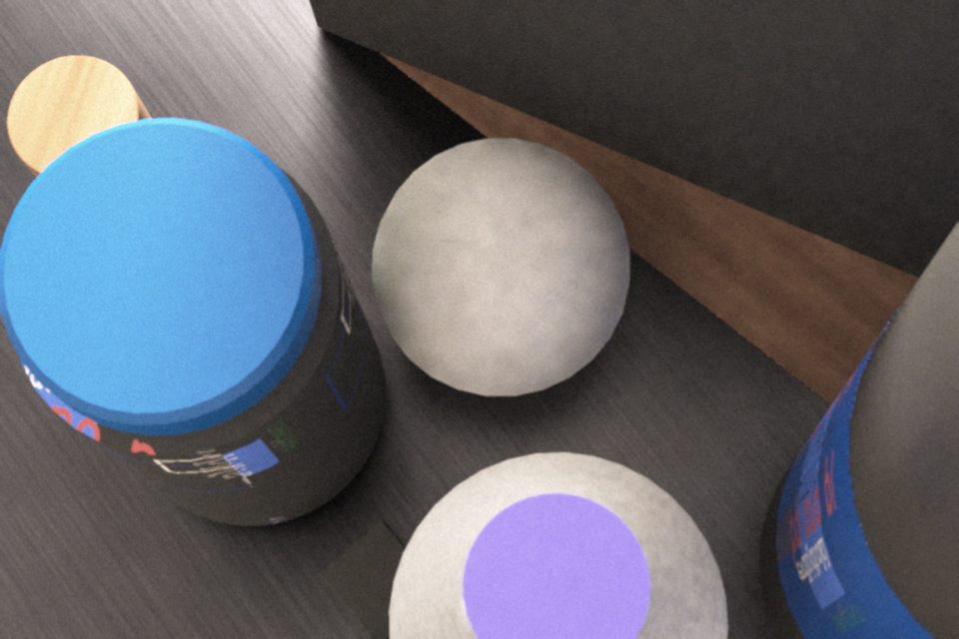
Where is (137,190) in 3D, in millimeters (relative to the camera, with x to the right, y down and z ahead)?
(-71, -27, 370)

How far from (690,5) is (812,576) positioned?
128mm

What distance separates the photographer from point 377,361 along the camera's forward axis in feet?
1.516

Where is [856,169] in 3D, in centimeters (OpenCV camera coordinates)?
(9.3, -3.7, 44.0)

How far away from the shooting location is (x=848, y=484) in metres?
0.325

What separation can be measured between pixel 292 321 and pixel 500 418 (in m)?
0.135

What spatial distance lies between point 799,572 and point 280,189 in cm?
14.4

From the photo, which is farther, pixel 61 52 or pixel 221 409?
pixel 61 52

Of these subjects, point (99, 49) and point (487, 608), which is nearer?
point (487, 608)

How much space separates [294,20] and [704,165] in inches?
5.06

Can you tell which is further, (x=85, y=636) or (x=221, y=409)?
(x=85, y=636)

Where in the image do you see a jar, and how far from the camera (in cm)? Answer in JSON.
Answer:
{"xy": [194, 319], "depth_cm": 36.3}

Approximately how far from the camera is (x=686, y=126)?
18.24 inches

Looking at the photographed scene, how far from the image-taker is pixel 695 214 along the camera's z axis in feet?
1.636

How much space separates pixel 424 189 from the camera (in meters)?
0.443

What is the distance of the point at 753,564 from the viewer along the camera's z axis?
1.554 feet

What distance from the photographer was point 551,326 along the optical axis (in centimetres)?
43.6

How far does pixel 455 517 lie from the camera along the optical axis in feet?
1.101
